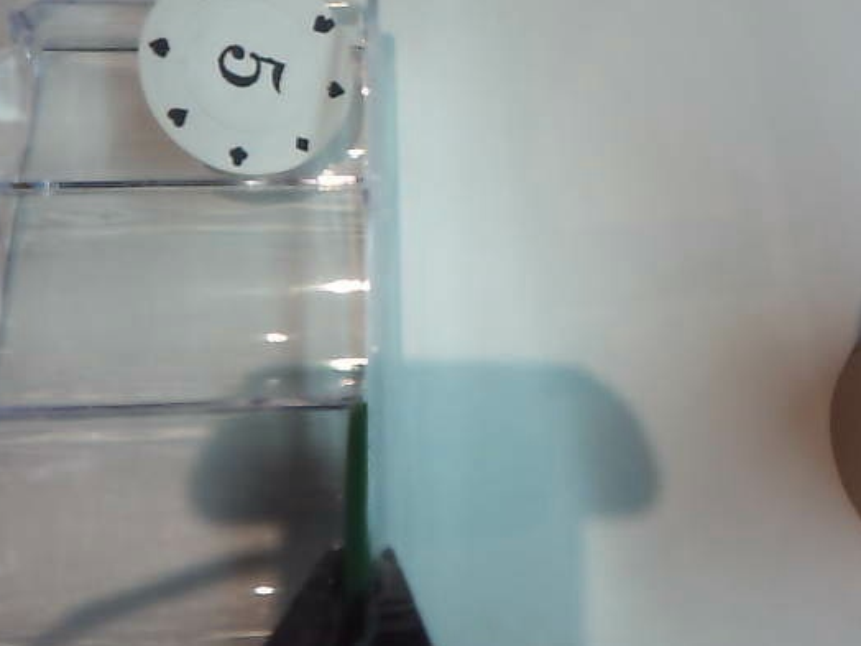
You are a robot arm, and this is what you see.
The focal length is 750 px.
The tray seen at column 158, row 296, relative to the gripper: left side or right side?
From what I can see, left.
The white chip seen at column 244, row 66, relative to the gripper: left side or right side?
From what I can see, left.
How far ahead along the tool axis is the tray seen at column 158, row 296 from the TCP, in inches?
2.2 in ahead.
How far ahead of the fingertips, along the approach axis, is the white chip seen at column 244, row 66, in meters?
It's 0.077 m.
